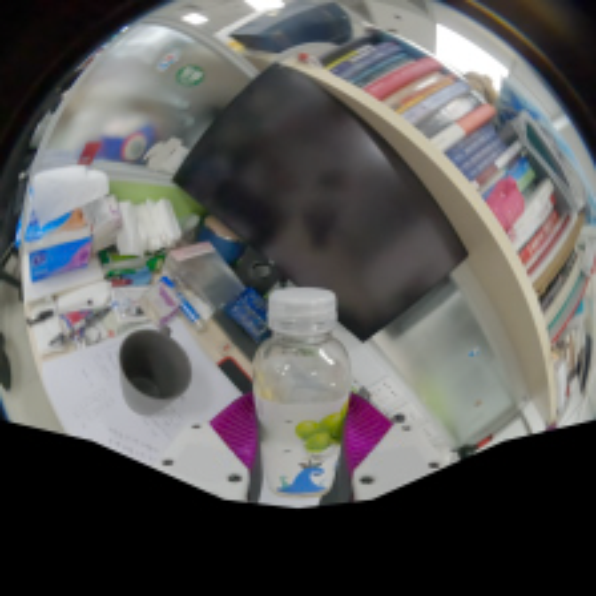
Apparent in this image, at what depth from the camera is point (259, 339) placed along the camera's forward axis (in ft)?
1.548

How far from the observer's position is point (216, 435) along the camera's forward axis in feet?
0.278

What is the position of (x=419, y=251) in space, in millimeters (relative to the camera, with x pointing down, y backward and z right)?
(-89, -408, 234)

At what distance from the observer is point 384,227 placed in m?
0.397

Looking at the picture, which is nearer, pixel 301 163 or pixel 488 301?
pixel 301 163

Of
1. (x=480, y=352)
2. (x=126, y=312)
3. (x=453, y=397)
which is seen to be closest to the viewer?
(x=126, y=312)

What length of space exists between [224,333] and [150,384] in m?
0.206

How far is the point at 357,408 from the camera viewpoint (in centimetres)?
11.2

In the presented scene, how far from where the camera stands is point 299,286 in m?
0.472

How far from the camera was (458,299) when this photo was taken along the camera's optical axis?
0.484 metres

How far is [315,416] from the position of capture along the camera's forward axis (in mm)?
94

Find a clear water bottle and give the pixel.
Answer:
(304, 395)

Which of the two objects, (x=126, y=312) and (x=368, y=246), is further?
(x=368, y=246)

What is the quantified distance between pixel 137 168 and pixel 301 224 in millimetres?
341

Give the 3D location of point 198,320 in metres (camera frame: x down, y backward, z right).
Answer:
(0.044, -0.397, -0.186)

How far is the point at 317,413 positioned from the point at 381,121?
374 mm

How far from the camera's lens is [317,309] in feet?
0.315

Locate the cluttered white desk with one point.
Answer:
(94, 400)

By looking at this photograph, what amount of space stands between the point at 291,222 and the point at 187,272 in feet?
0.705
